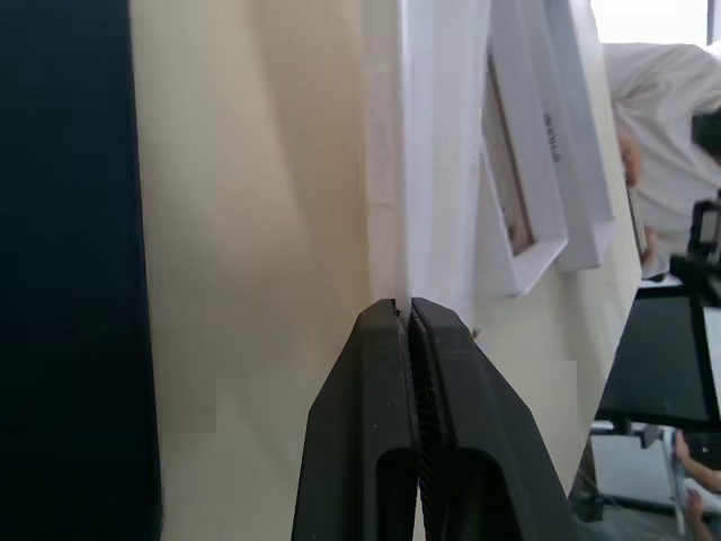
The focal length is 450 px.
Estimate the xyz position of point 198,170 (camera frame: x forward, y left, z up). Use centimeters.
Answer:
(9.7, 3.6, 2.3)

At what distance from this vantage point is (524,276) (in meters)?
0.222

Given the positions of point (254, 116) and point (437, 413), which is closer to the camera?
point (437, 413)

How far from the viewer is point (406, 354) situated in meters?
0.073

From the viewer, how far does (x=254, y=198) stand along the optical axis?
0.353ft

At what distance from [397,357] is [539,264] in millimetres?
198

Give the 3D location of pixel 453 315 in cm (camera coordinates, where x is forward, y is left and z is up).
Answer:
(8.4, -1.7, -0.8)

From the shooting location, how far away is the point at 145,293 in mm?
80

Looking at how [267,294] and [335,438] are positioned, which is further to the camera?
[267,294]

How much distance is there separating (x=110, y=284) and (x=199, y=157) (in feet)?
0.119

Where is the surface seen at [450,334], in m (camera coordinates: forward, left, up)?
(0.077, -0.015, -0.011)

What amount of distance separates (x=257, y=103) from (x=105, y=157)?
0.153ft

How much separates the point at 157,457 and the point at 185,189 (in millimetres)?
53

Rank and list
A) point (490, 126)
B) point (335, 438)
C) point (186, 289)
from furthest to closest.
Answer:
point (490, 126) → point (186, 289) → point (335, 438)

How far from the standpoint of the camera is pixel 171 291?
88 millimetres

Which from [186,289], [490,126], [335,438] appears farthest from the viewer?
[490,126]

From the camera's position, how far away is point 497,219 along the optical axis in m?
0.191

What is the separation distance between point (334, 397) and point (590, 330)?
14.18 inches

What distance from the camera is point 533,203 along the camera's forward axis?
0.900 feet

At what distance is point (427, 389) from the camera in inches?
2.74

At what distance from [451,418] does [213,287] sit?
2.29 inches

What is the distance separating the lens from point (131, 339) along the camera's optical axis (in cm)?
7.7

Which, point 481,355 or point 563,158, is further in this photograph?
point 563,158
